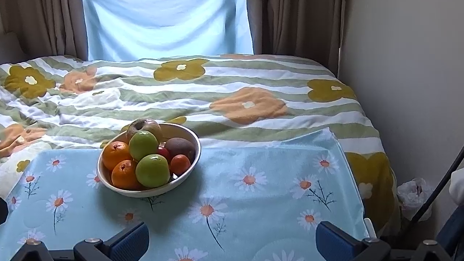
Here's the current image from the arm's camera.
Input: If this image were projected onto a see-through screen, is the green apple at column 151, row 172 on the left or right for viewers on the projector's side?
Output: left
Input: If a marble started at the green apple and rolled straight toward the left edge of the photo, would it cross the photo's centre line?
Output: no
